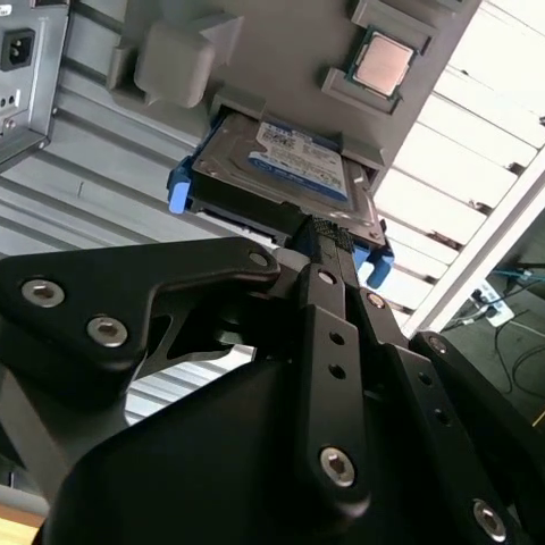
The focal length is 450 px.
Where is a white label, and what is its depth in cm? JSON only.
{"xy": [292, 153], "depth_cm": 27.8}
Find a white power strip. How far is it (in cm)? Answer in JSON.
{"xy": [492, 298], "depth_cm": 139.0}
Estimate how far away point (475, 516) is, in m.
0.064
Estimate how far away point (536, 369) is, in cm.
156.8
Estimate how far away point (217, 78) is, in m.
0.326
